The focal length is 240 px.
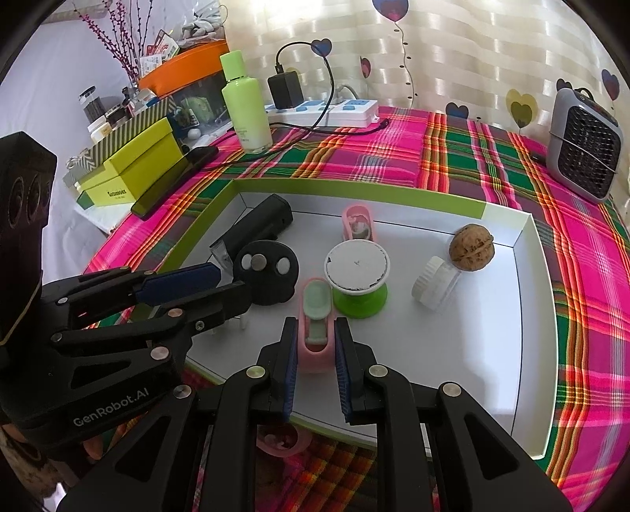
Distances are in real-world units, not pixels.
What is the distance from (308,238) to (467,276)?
0.117 metres

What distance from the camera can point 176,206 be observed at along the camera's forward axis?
26.4cm

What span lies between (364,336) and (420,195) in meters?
0.097

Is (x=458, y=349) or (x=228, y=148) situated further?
(x=228, y=148)

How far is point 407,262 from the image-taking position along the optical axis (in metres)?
0.151

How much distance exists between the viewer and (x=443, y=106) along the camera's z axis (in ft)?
1.039

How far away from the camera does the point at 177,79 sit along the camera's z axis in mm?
338

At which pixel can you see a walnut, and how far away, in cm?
(472, 252), 12.2 cm

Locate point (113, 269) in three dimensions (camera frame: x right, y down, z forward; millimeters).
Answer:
(-138, 4, 126)

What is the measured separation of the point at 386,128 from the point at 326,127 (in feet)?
0.292

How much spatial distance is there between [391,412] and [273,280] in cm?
10.5

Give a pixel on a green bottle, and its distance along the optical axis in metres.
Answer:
(246, 106), 0.255 metres

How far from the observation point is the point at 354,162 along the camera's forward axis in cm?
23.9

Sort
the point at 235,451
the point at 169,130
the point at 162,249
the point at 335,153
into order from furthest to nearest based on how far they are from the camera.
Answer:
1. the point at 169,130
2. the point at 335,153
3. the point at 162,249
4. the point at 235,451

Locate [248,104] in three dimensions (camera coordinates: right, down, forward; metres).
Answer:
(-0.083, -0.205, 0.254)

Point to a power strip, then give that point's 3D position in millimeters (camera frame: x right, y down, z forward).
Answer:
(327, 110), at (21, -230, 311)

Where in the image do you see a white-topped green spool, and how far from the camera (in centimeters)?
(356, 271), 11.7 centimeters

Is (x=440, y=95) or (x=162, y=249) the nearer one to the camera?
(x=162, y=249)

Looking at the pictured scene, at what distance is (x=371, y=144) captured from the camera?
26.2 centimetres

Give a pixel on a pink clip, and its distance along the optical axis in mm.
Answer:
(315,334), 110 mm

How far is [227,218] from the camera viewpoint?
7.95 inches

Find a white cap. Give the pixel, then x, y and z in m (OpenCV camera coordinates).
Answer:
[433,287], at (0.063, 0.012, 0.116)

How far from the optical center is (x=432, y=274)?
0.380 ft
